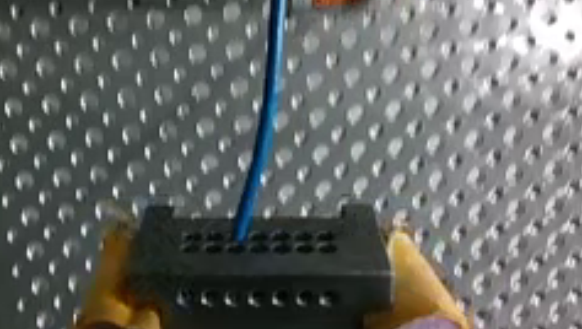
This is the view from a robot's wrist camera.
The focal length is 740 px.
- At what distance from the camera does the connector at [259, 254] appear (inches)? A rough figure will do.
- 5 inches
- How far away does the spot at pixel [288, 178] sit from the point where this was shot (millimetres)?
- 395 millimetres
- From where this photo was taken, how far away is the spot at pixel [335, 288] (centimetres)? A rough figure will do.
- 12 centimetres
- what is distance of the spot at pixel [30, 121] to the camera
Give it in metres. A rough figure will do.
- 0.38 metres
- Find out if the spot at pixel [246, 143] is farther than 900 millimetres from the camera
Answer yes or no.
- no
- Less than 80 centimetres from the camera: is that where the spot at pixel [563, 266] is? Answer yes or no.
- yes
